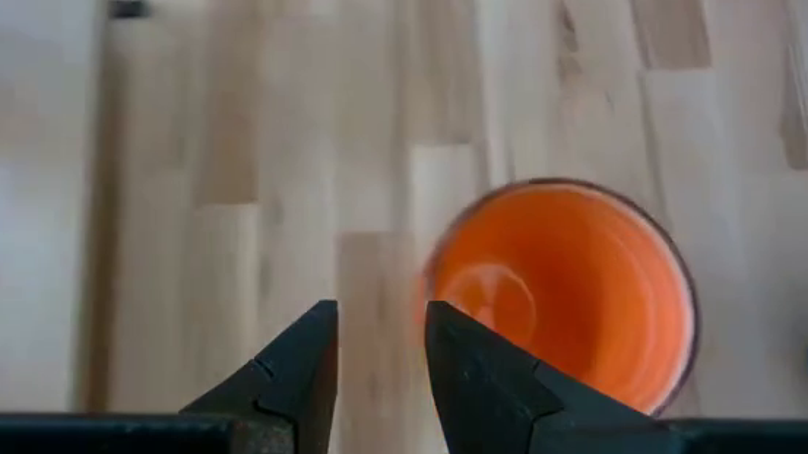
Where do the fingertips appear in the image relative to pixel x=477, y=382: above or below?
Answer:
The fingertips appear above pixel x=477, y=382 in the image.
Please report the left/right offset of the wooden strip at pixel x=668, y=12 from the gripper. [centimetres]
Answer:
Something like 18.2 cm right.
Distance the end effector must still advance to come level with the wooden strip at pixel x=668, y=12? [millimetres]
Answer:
It's 213 mm.
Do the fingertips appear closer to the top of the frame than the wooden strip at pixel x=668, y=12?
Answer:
No.
